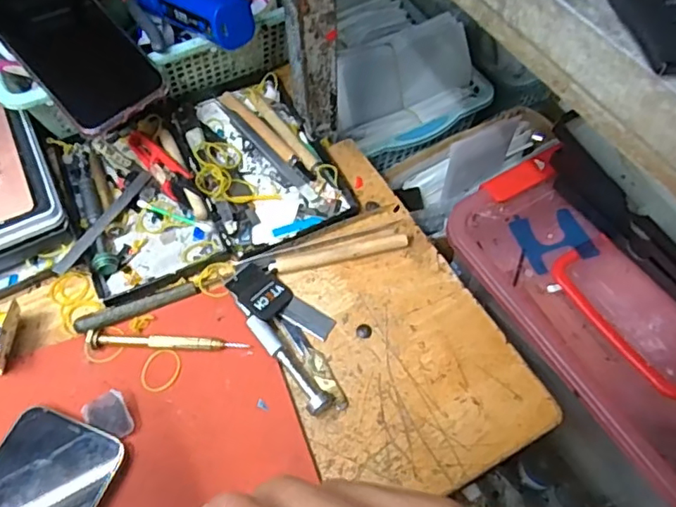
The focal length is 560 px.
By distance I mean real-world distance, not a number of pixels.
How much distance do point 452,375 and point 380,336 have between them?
56 millimetres

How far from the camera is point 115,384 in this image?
0.377 metres

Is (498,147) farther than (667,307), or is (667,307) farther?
(498,147)

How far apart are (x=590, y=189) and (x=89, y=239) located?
388mm

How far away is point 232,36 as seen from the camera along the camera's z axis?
0.421 meters

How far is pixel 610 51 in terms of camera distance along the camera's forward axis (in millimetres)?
214

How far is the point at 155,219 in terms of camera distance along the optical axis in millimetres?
447

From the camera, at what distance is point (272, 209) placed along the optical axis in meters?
0.451

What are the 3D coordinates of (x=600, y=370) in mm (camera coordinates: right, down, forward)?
(196, 88, 420)

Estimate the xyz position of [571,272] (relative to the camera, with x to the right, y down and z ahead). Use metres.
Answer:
(0.187, 0.015, 0.448)

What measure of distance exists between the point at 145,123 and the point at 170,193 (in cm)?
8.3

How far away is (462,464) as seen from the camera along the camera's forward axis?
13.79 inches

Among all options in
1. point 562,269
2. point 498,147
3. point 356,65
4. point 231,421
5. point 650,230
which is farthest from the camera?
point 356,65

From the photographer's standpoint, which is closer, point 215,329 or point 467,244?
point 215,329

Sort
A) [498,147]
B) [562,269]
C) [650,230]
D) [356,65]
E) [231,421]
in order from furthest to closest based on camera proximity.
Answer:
[356,65] > [498,147] > [562,269] > [650,230] > [231,421]

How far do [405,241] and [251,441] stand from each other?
0.180 m

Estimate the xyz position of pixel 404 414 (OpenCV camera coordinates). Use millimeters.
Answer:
(44, 105, 367)

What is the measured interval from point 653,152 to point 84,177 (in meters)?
0.410

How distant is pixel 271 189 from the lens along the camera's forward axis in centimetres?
46.0

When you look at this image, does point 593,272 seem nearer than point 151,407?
No

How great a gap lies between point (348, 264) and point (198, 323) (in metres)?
0.118

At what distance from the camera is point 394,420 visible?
0.365 meters

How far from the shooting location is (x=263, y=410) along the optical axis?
1.204 ft
